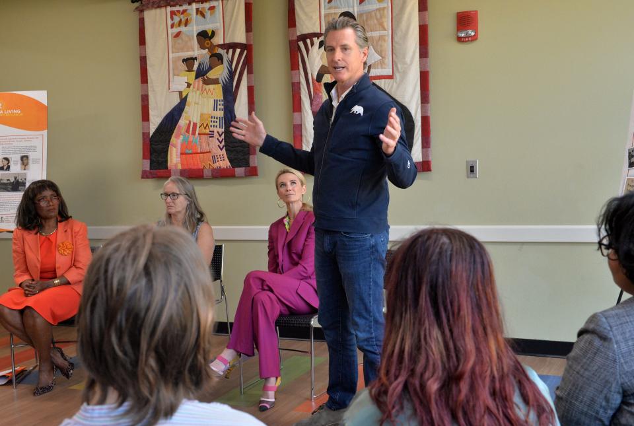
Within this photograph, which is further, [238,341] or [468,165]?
[468,165]

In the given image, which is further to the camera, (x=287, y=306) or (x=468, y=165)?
(x=468, y=165)

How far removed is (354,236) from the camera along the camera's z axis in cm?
248

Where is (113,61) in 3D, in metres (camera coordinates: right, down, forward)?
(-1.62, -1.22, 4.98)

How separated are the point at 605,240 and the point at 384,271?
49.5 inches

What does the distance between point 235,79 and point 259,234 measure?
115 cm

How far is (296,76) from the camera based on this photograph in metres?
4.36

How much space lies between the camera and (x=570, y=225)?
12.4 feet

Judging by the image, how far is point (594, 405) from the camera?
1253 millimetres

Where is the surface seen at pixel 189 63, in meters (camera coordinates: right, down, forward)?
(-0.96, -1.13, 4.70)

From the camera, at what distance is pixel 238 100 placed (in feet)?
14.9

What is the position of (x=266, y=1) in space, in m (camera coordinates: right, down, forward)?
(-0.36, -1.53, 4.50)

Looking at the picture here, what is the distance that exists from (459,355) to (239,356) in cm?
253

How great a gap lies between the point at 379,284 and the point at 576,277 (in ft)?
6.02

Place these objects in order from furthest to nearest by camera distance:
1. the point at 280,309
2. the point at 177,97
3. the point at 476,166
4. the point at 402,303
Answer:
the point at 177,97
the point at 476,166
the point at 280,309
the point at 402,303

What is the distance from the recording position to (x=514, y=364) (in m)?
1.10

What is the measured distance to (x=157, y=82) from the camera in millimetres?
4789

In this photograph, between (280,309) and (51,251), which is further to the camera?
(51,251)

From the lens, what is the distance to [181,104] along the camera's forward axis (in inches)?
186

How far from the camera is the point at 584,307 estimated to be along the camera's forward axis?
3.80m

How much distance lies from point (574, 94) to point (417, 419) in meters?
3.21

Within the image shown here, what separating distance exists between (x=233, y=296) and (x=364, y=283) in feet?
7.97

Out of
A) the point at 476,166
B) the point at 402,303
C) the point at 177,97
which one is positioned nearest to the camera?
the point at 402,303
